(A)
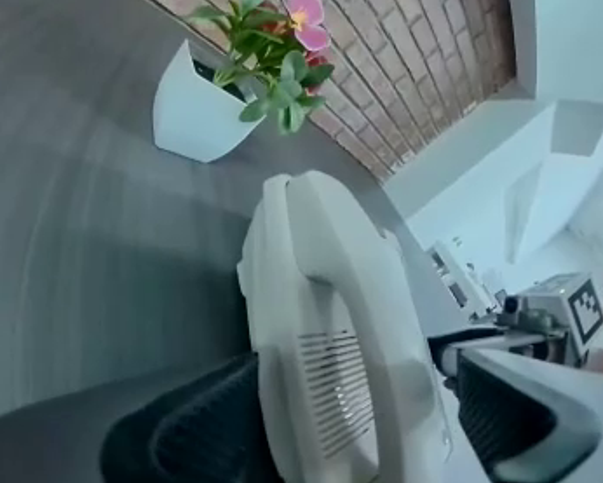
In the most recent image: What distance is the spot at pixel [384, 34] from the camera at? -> roughly 50.4 cm
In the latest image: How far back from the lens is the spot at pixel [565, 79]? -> roughly 54.0 cm
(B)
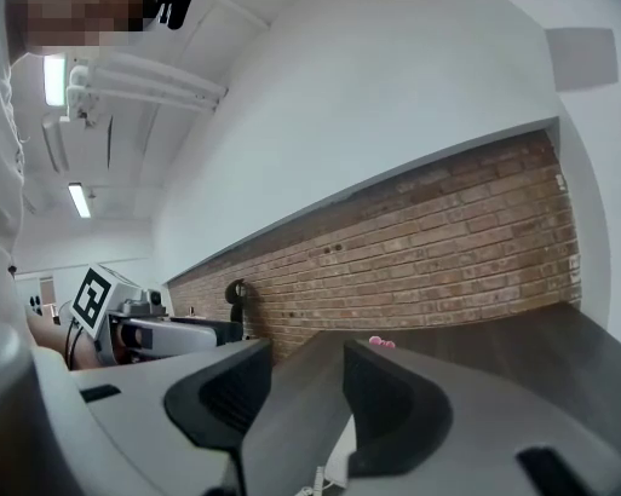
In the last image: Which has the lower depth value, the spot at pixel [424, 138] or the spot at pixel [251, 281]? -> the spot at pixel [424, 138]
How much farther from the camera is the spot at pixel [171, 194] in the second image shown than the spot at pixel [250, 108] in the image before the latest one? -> 210.3 cm
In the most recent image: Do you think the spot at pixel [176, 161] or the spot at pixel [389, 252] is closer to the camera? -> the spot at pixel [389, 252]
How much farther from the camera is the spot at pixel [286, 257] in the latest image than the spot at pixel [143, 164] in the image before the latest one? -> 98.8 cm
